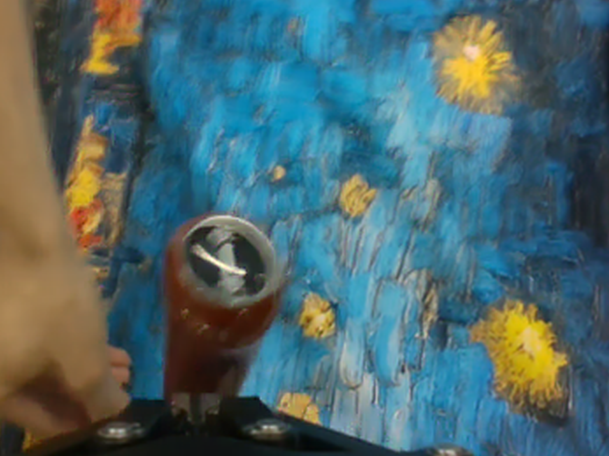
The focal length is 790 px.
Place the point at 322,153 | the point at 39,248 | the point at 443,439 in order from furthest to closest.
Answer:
the point at 322,153
the point at 443,439
the point at 39,248

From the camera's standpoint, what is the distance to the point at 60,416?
399 mm

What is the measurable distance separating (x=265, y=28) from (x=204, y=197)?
11.8 centimetres

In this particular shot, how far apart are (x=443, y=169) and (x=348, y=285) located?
91mm

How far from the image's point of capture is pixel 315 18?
0.508 m

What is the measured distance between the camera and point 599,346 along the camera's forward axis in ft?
1.560

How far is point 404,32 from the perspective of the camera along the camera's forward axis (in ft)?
1.668

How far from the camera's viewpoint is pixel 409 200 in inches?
19.15

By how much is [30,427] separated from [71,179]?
0.158 metres

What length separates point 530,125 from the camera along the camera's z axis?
499mm

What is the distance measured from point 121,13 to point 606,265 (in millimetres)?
334

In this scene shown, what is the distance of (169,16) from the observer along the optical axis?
0.505m

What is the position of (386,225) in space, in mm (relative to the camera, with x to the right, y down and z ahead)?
(49, -2, 484)

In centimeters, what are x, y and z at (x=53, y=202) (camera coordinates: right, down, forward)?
(-11.6, -1.2, 35.8)

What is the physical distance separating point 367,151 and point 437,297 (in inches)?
3.78

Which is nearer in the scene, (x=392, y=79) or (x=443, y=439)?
(x=443, y=439)

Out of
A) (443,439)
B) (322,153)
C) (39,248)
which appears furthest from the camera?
(322,153)

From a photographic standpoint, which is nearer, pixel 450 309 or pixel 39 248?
pixel 39 248

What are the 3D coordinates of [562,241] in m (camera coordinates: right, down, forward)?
(0.149, 0.007, 0.486)

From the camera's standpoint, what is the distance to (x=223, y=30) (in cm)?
50.5

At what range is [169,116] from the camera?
0.492 m

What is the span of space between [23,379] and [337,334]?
0.179 metres
